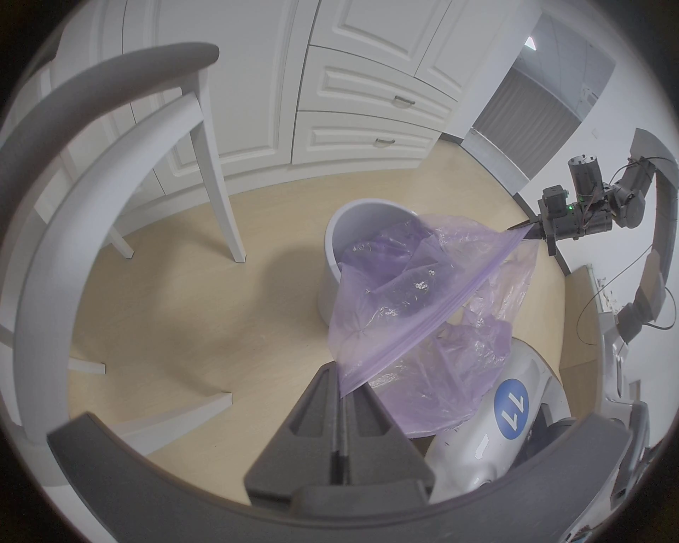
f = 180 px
The depth at pixel column 336, row 154 is 60.9 centimetres.
The distance from pixel column 336, row 154 to pixel column 242, row 285 is 55.5 centimetres.
The camera is separated from pixel column 201, row 134 by 16.1 centimetres.
The distance from the camera to pixel column 232, row 127 is 34.6 centimetres.
The distance between the lens and pixel column 242, row 285 is 41.7 centimetres.
